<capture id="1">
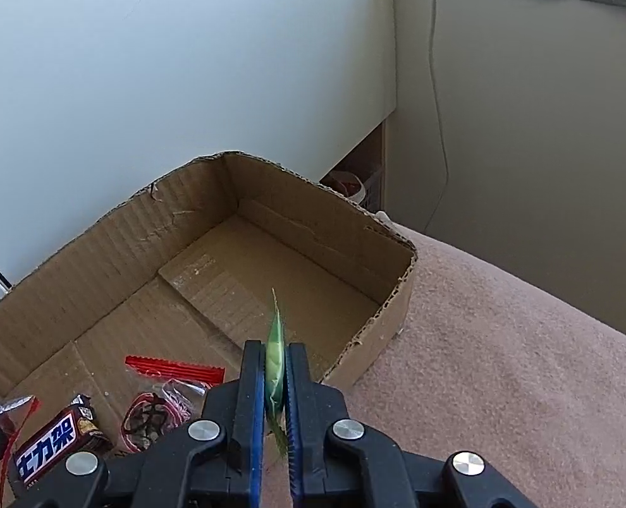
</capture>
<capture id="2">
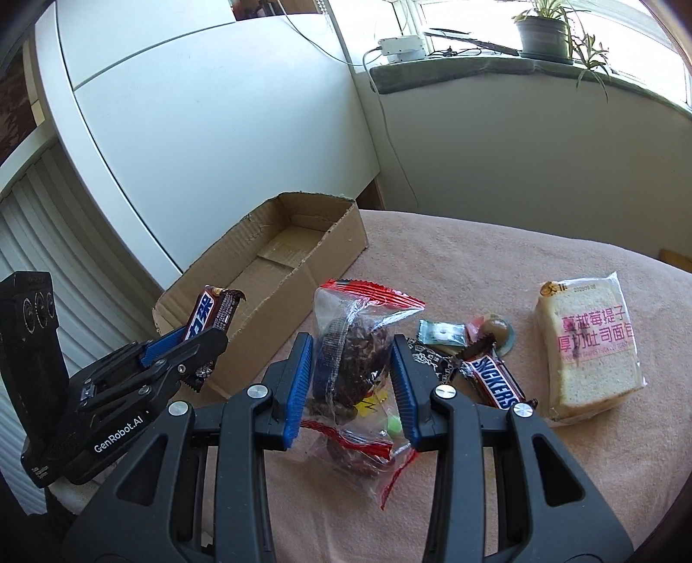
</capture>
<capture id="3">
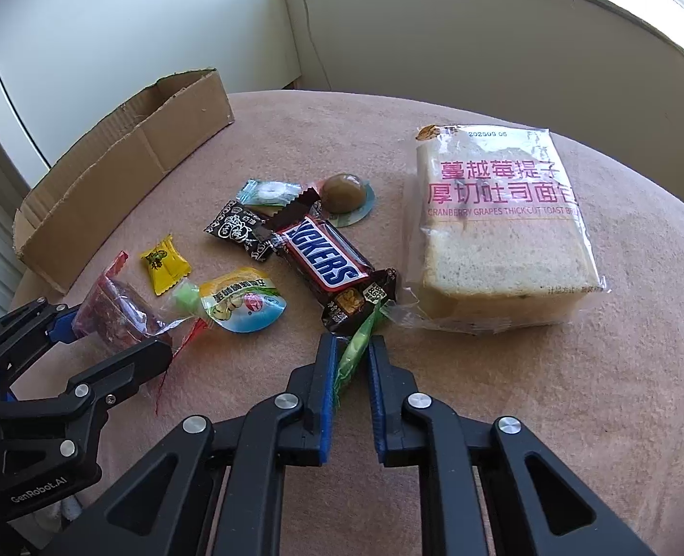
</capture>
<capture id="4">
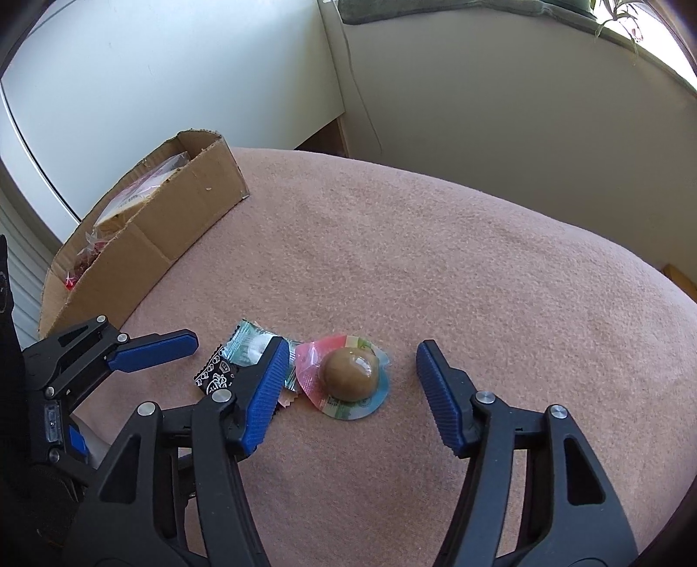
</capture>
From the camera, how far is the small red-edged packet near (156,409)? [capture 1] 169 millimeters
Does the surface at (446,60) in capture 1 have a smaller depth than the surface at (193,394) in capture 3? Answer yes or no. No
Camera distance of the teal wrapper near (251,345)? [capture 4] 130 millimeters
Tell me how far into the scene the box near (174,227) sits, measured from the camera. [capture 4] 183 millimeters
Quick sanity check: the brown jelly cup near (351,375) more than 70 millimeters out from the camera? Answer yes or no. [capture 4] Yes
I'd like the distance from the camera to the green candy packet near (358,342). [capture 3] 115 millimeters
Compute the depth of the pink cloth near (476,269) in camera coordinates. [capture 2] 257 millimeters
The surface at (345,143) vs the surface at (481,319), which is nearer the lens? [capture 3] The surface at (481,319)
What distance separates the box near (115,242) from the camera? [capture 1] 236 millimeters
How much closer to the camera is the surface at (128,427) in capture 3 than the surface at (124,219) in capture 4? 59 millimeters
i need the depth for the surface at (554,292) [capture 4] 121 millimeters
